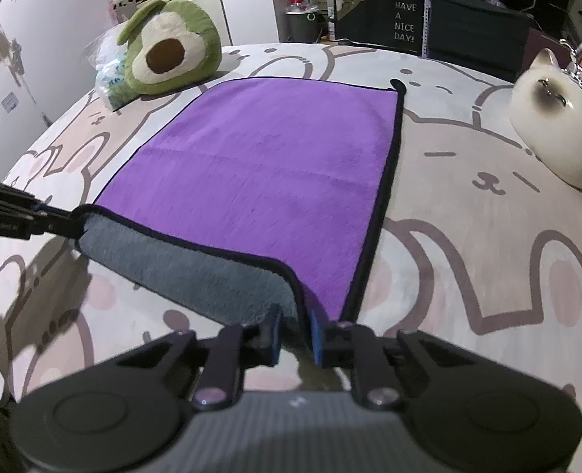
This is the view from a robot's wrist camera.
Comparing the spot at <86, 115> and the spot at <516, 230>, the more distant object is the spot at <86, 115>.
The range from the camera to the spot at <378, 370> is 65 mm.
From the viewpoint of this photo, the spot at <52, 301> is 212 mm away.
